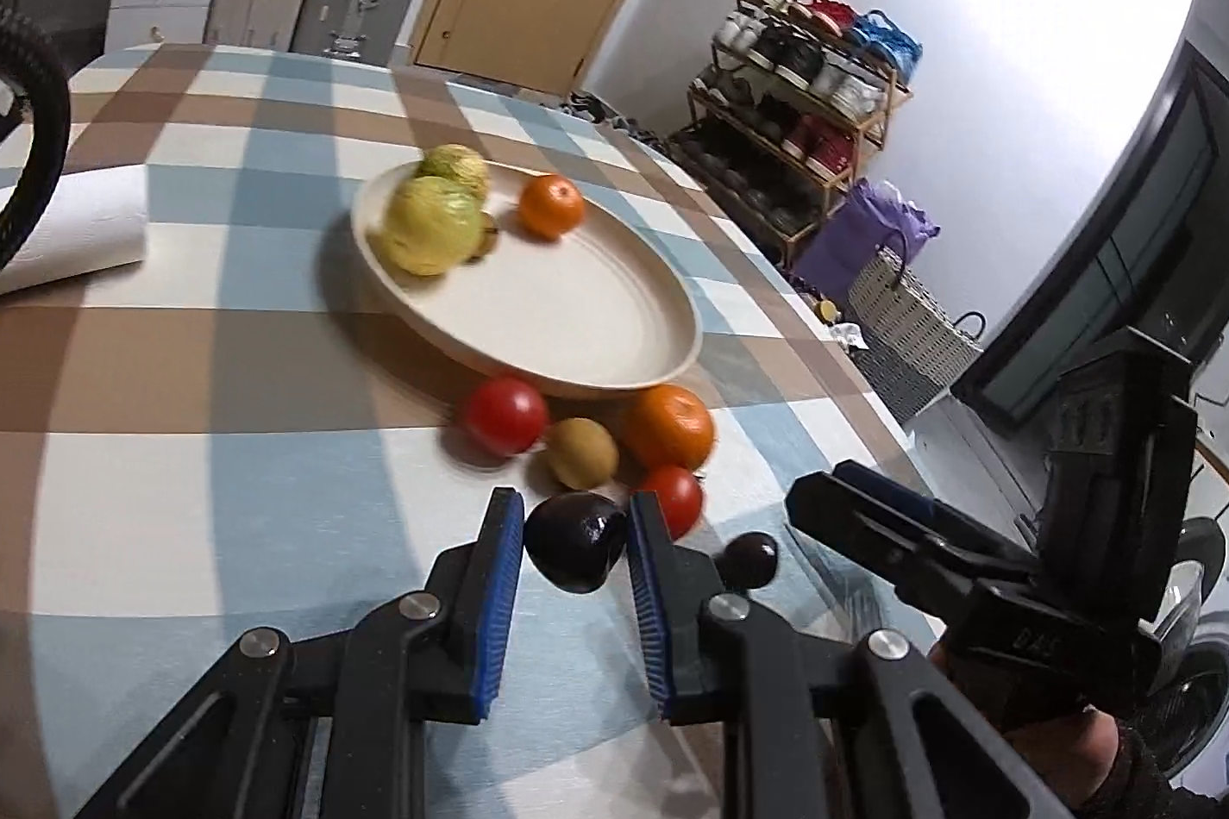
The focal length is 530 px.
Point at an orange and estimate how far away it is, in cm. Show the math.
Location: (667, 428)
Edges: (624, 425), (714, 429)
Span in the image = sqrt((714 - 624)^2 + (429 - 425)^2) = 90 px
Actual span: about 4.4 cm
Depth = focal length * actual span / span in the image = 530 * 4.4 / 90 = 25.9 cm
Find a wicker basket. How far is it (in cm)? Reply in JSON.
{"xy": [887, 300], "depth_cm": 116.4}
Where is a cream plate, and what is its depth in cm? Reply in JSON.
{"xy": [590, 311], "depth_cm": 33.8}
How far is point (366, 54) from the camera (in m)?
1.495
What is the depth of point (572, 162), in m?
0.546
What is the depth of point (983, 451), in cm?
207.4
